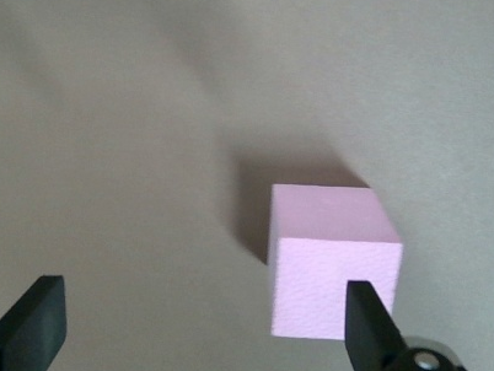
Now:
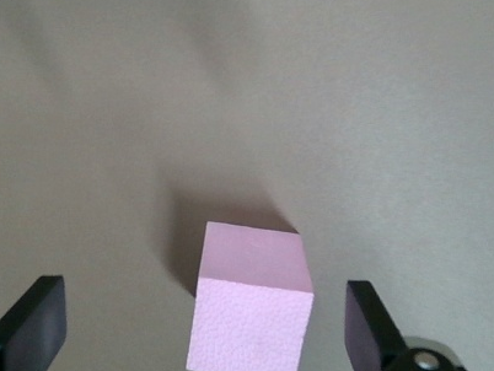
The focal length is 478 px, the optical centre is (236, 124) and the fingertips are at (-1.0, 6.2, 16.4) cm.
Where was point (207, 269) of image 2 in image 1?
[283, 230]
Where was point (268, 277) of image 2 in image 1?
[349, 231]
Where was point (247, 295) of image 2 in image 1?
[331, 251]
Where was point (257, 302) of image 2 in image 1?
[342, 258]
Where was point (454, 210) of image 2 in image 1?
out of view
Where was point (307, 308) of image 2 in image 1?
[396, 260]
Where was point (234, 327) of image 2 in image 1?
[319, 286]
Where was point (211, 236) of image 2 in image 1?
[280, 197]
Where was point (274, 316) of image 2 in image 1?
[361, 271]
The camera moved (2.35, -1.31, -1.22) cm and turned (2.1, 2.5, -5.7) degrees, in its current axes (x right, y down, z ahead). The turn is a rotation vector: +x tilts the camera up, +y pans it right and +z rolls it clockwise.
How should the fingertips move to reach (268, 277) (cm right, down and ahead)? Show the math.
Match in image 1: (349, 231)
Lens distortion: small
With the camera's turn undone = (349, 231) rotated by (-2.1, -2.5, 5.7) degrees = (316, 258)
Shift in x = 316 - 268 = 48 px
Pixels from centre = 316 - 236 = 80 px
Depth = (focal length * move right - pixels from centre * move ahead) / shift = (478 * 2.35 - 80 * (-1.22)) / 48 = (1123.3 - (-97.6)) / 48 = 1220.9 / 48 = 25.4 cm
Right of the camera = (x - centre x) * depth / focal length = (268 - 236) * 25.4 / 478 = 1.7 cm
Down from the camera = (y - centre y) * depth / focal length = (277 - 124) * 25.4 / 478 = 8.1 cm
Offset = (right, down, depth) - fingertips = (1.7, 8.1, 25.4) - (-1.0, 6.2, 16.4) = (2.7, 1.9, 9.0) cm
Between the fingers? no
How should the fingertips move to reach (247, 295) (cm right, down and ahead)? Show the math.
Match in image 1: (331, 251)
Lens distortion: small
With the camera's turn undone = (331, 251) rotated by (-2.1, -2.5, 5.7) degrees = (296, 277)
Shift in x = 296 - 247 = 49 px
Pixels from centre = 296 - 236 = 60 px
Depth = (focal length * move right - pixels from centre * move ahead) / shift = (478 * 2.35 - 60 * (-1.22)) / 49 = (1123.3 - (-73.2)) / 49 = 1196.5 / 49 = 24.4 cm
Right of the camera = (x - centre x) * depth / focal length = (247 - 236) * 24.4 / 478 = 0.6 cm
Down from the camera = (y - centre y) * depth / focal length = (295 - 124) * 24.4 / 478 = 8.7 cm
Offset = (right, down, depth) - fingertips = (0.6, 8.7, 24.4) - (-1.0, 6.2, 16.4) = (1.6, 2.5, 8.0) cm
Between the fingers? no
